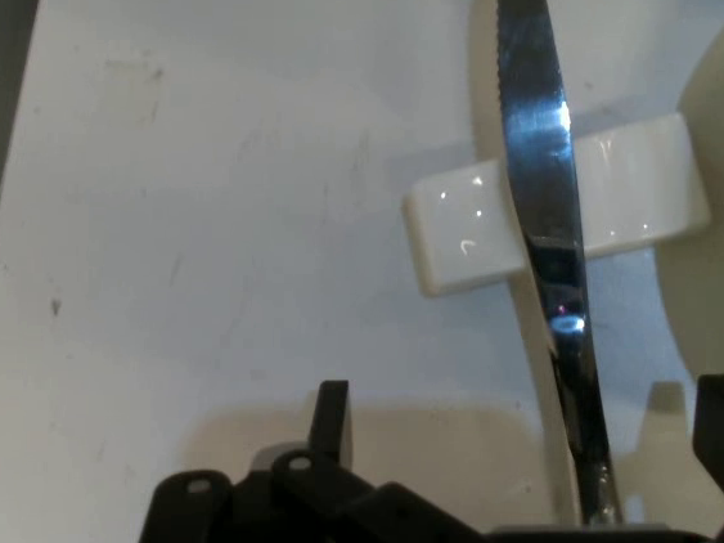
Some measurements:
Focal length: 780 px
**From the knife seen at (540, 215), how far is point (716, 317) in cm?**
roughly 5.6 centimeters

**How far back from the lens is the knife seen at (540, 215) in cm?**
roughly 20.1 centimeters

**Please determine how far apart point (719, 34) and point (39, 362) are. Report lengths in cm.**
roughly 21.9 centimeters

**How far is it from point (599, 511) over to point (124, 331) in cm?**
roughly 14.4 centimeters

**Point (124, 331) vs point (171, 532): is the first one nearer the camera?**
no

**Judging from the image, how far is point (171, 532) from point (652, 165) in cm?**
roughly 14.8 centimeters

